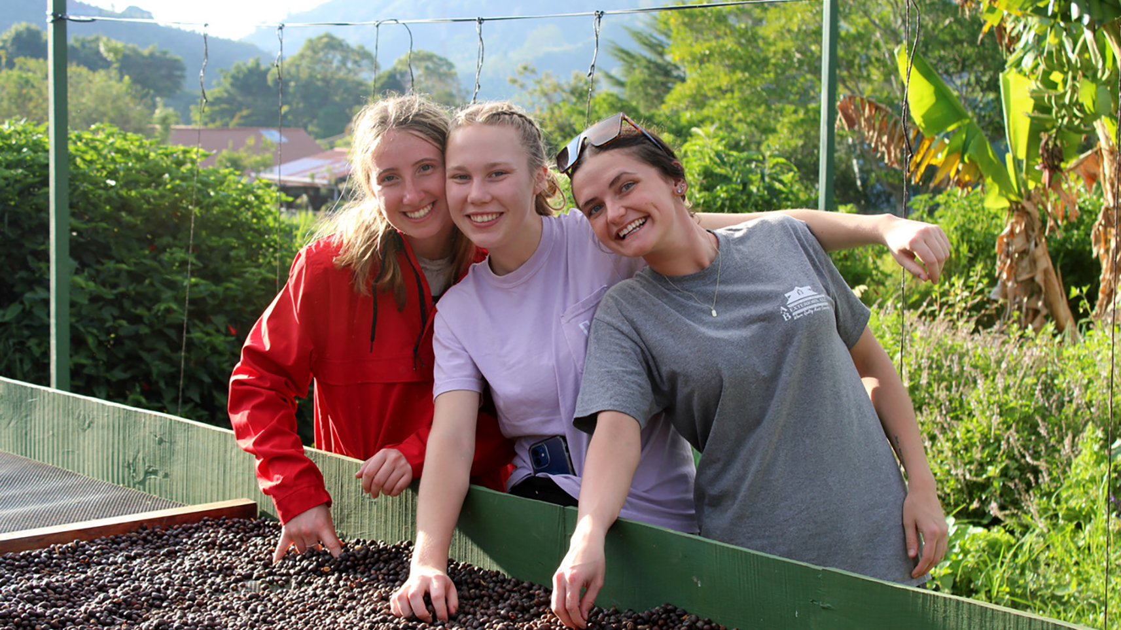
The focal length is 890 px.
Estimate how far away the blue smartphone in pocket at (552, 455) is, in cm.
196.4
